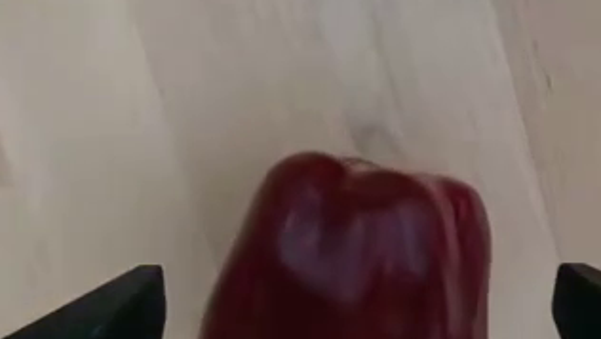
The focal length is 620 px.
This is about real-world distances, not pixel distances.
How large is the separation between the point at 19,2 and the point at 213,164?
0.229ft

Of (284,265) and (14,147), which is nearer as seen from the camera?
(284,265)

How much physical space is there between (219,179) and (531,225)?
3.65 inches

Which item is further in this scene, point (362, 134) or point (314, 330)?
point (362, 134)

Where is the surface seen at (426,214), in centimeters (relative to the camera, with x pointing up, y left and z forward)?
(-1.0, -2.8, 13.4)

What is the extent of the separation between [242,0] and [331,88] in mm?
35

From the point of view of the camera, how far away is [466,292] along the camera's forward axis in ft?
0.45

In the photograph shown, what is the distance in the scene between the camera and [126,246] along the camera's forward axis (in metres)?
0.18

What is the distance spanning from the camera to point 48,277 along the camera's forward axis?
0.586 ft

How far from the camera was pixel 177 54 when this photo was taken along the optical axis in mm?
174

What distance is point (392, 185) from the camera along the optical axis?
137 mm

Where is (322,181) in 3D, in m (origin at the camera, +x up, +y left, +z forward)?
(-0.003, -0.005, 0.139)

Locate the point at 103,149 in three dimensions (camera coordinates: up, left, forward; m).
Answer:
(0.006, 0.056, 0.176)

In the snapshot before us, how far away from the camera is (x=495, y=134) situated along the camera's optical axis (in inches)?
7.04

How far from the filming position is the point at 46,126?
17.4 centimetres

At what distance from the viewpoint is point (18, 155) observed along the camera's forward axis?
0.574 feet

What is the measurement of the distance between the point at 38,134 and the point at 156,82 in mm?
37

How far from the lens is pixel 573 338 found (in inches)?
3.93

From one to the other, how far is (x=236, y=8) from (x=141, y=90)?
35 millimetres

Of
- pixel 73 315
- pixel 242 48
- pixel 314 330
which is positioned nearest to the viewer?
pixel 73 315

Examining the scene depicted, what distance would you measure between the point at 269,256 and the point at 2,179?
0.293ft

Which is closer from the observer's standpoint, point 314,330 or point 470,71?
point 314,330

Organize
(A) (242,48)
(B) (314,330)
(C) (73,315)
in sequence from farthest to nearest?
(A) (242,48) > (B) (314,330) > (C) (73,315)
